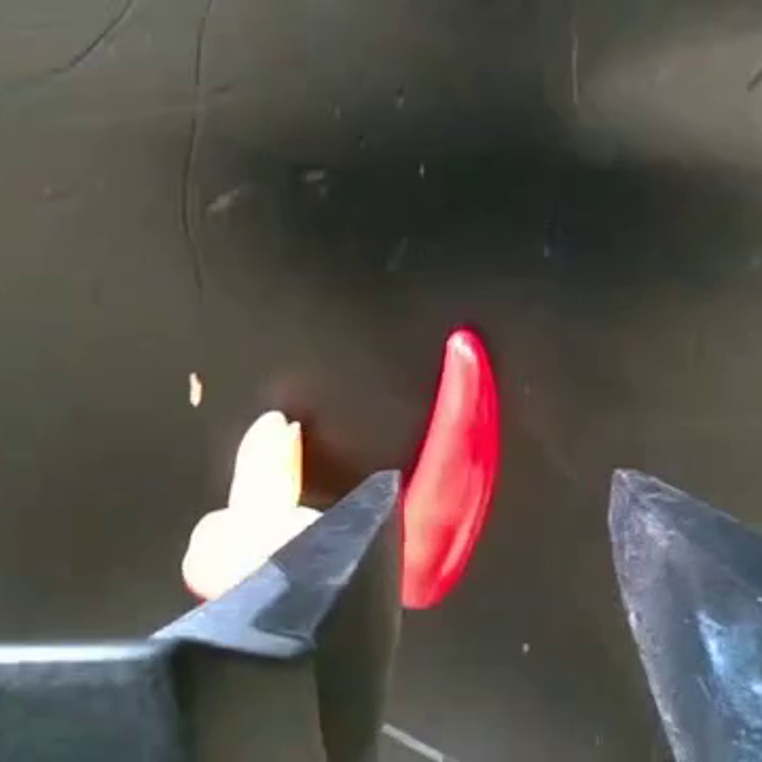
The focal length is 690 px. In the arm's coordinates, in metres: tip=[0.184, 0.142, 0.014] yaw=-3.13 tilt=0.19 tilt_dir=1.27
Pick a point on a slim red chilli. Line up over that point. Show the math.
Slim red chilli: pixel (454, 466)
Where the gripper would land: (520, 403)
Error right in the image ≈ -0.013 m
Error up in the image ≈ -0.010 m
Image right, in the arm's axes = (cos(yaw), sin(yaw)) = (cos(-3.13), sin(-3.13)) = (-1.000, -0.012)
Image up, in the arm's axes = (-sin(yaw), cos(yaw)) = (0.012, -1.000)
Move = error right × image right + error up × image up = -0.013 × (-1.000, -0.012) + (-0.010) × (0.012, -1.000) = (0.013, 0.010) m
Goal = tip + move = (0.184, 0.142) + (0.013, 0.010) = (0.197, 0.152) m
Distance to move = √(0.013² + 0.010²) = 0.016 m
Lined up before the move (within 0.02 m)? 0.016 < 0.02, so yes
